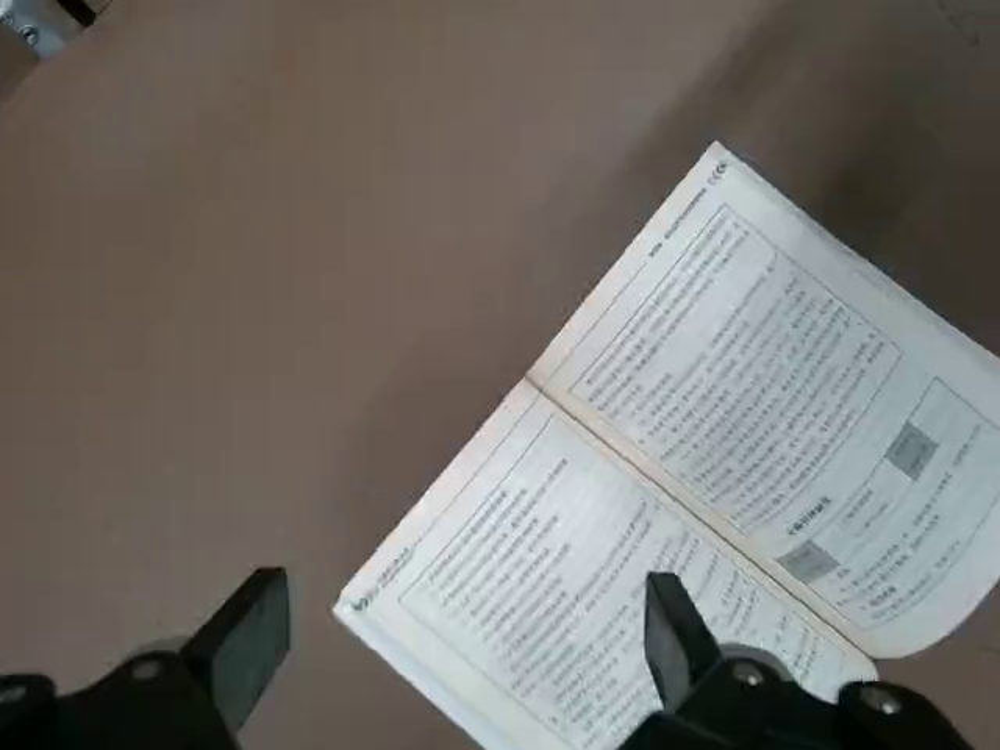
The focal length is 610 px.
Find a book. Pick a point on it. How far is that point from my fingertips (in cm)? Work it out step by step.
Where the fingertips would meet: pixel (470, 580), depth ≈ 15.6 cm
Book: pixel (747, 421), depth ≈ 31.5 cm
Ahead = object depth - fingertip depth = 31.5 - 15.6 = 15.9 cm
Right of the fingertips ≈ 13.6 cm
Down from the fingertips ≈ -3.1 cm
Straight-line distance = √(ahead² + right² + down²) = √(15.9² + 13.6² + (-3.1)²) = 21.2 cm
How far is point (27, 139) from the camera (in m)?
0.341
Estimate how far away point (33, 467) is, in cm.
33.1
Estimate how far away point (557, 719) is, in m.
0.303
